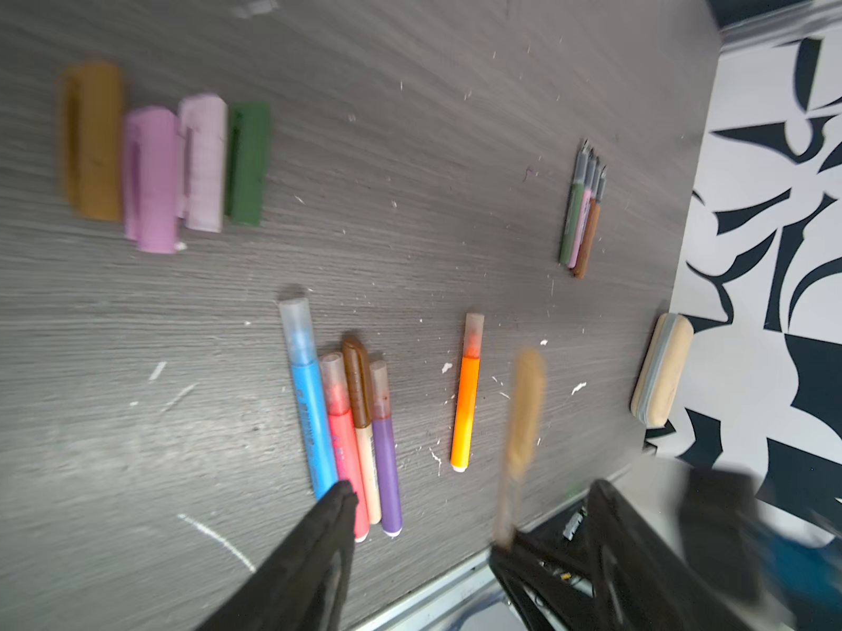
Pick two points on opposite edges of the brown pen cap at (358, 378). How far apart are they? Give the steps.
Actual span ≈ 6.0 cm
Edge pixels: (352, 336), (366, 426)
Span in the image = √((366 - 352)² + (426 - 336)²) = 91 px
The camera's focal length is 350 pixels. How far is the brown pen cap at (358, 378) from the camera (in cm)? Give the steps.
Distance = focal length · actual span / span in the image = 350 · 6.0 / 91 = 23.1 cm
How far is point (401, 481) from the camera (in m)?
0.287
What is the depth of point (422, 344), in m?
0.279
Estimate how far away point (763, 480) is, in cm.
59.2
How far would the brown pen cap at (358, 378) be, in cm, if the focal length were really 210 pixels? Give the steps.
Distance = focal length · actual span / span in the image = 210 · 6.0 / 91 = 13.8 cm
